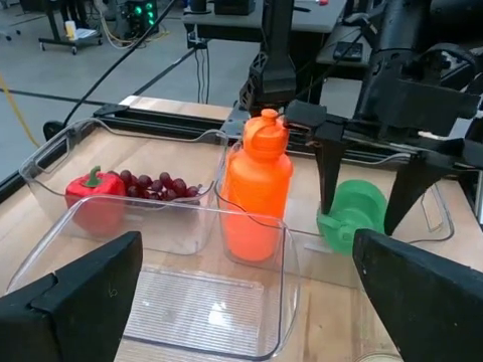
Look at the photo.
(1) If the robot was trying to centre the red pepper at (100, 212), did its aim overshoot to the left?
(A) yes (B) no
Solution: B
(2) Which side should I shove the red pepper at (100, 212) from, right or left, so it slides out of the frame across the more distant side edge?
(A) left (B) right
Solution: A
